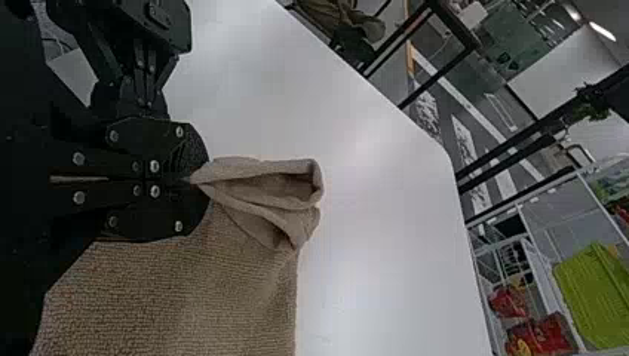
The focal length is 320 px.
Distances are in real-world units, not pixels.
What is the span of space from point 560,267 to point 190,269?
61.13 inches

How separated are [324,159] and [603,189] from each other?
4.862 ft

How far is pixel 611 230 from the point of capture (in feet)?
4.636

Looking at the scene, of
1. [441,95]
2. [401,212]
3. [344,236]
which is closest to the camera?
[344,236]

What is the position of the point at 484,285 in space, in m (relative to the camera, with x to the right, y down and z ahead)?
(0.965, 0.638, 1.871)

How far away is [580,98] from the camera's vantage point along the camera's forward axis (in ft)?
5.250

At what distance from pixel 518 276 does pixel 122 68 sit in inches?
94.58

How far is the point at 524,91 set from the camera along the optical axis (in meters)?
8.563

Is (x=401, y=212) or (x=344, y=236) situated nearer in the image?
(x=344, y=236)

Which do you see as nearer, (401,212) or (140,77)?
(140,77)

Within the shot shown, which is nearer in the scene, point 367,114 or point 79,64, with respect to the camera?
point 79,64

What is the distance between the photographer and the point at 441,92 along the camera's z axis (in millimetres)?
4912

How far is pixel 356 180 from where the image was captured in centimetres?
45.6

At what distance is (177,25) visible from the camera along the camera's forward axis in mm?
255

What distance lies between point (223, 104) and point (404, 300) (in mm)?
311

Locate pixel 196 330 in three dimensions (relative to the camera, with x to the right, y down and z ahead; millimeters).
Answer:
(-83, 103, 215)

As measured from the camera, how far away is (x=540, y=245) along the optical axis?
152.4 cm

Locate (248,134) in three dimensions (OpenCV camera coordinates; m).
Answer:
(-0.081, -0.048, 0.368)

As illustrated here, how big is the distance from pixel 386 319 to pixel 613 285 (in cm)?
122.5

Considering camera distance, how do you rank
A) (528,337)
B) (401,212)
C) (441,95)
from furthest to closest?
(441,95)
(528,337)
(401,212)

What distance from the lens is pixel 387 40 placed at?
165.1 centimetres

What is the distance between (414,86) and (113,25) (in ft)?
13.795

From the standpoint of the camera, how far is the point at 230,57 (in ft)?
1.403
